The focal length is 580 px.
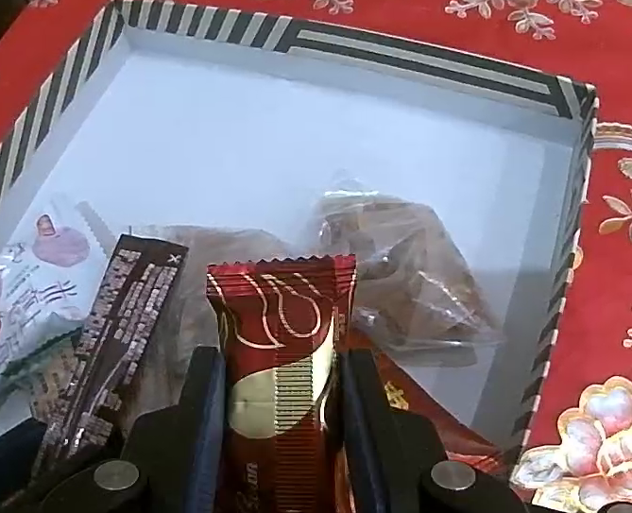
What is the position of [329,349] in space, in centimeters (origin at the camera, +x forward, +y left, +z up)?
(12.1, -0.3, -1.9)

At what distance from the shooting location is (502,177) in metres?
0.221

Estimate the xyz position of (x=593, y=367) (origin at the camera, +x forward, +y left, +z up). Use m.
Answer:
(0.188, -0.099, -0.040)

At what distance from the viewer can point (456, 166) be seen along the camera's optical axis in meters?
0.225

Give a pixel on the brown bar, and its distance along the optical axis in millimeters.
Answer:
(122, 340), 173 millimeters

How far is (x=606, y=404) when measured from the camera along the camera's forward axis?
0.597ft

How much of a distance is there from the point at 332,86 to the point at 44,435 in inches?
7.10

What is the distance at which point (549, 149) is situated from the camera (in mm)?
222

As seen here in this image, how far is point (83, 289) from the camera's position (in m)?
0.198

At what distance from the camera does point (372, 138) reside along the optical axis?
0.775 feet

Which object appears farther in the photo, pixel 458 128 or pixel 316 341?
pixel 458 128

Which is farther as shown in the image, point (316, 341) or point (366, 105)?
point (366, 105)

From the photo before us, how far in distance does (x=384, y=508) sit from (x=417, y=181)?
0.166 meters

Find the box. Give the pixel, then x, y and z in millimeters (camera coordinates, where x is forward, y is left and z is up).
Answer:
[334, 52], at (230, -8, 84)

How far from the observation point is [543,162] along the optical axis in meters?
0.221

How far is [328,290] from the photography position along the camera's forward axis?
12.7cm

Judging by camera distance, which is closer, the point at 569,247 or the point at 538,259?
the point at 569,247

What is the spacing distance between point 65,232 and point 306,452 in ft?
0.478
